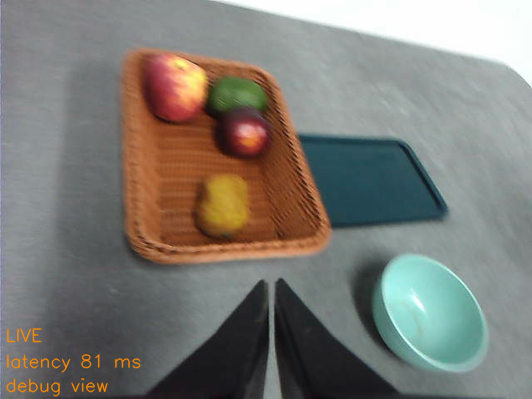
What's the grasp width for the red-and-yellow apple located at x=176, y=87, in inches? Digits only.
2.8

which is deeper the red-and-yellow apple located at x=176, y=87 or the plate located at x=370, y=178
plate

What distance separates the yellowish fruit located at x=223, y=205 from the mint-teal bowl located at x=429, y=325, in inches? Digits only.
10.8

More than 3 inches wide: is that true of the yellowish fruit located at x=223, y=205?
No

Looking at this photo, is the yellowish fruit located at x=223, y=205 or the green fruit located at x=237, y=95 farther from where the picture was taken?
green fruit

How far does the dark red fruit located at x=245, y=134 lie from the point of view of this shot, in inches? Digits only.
17.3

